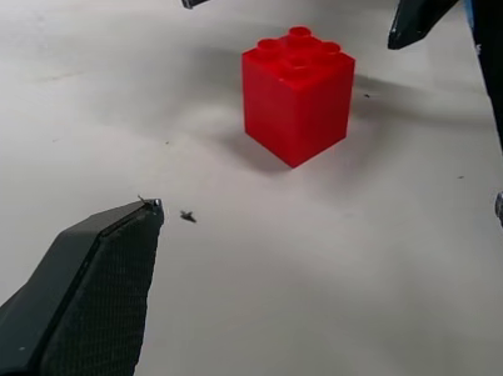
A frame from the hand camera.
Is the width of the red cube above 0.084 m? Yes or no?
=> no
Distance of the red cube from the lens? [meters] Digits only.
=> 0.174
